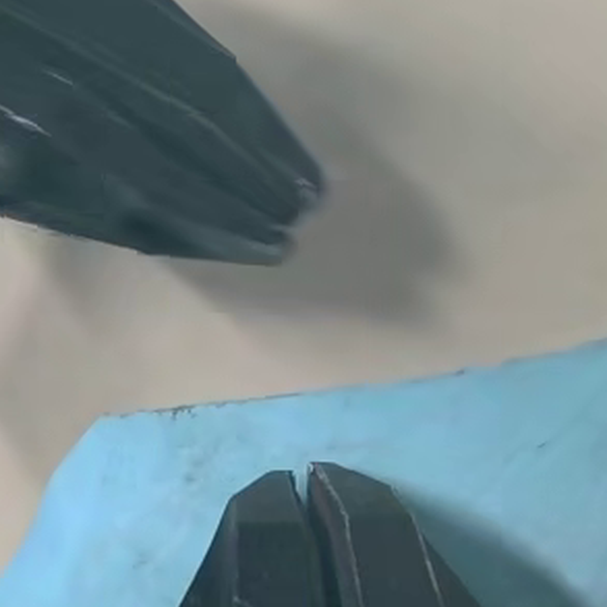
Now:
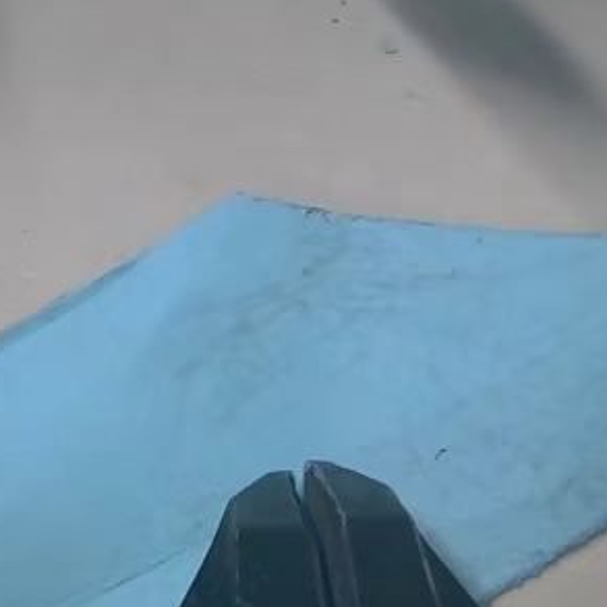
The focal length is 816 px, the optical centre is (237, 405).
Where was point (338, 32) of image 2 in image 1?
hidden
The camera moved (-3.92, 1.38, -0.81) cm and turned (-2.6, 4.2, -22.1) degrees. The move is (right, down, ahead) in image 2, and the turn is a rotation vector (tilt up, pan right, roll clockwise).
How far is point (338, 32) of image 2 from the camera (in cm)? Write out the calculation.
In image 1: hidden, so can't triangulate
Estimated depth: about 16.4 cm
